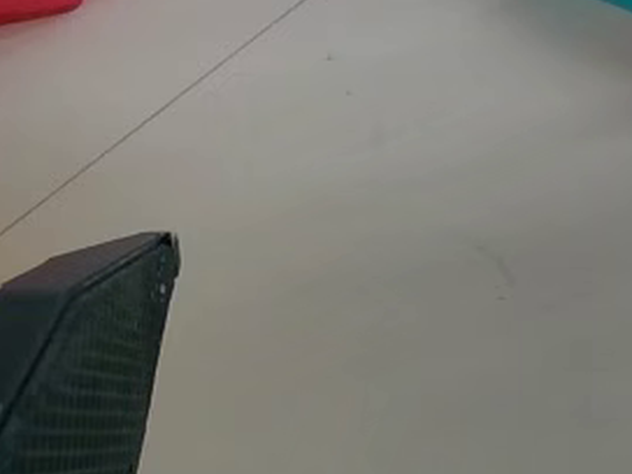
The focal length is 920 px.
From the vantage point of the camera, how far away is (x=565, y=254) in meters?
0.232

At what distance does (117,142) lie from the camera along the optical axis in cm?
33.2

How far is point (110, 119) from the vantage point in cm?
34.7

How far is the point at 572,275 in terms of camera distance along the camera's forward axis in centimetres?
22.4

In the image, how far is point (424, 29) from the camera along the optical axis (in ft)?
1.194

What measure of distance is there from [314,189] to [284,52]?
0.349 ft

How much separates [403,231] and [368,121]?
6.7 cm

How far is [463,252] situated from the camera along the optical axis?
0.241 m

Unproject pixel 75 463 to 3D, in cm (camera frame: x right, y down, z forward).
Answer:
(-1.9, 1.8, 7.4)

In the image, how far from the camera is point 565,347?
8.02 inches

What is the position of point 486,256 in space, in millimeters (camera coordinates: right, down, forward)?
(45, 5, 238)

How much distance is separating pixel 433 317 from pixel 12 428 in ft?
0.539

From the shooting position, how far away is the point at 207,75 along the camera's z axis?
0.363 metres

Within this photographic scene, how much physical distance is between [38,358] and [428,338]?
15.4 centimetres

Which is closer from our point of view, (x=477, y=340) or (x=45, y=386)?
(x=45, y=386)

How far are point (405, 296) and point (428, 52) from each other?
0.144m

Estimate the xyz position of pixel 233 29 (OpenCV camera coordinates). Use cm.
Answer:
(-3.5, -9.0, 39.8)

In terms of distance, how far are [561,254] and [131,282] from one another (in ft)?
0.538

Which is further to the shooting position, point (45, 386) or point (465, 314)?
point (465, 314)

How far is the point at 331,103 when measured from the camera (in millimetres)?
326
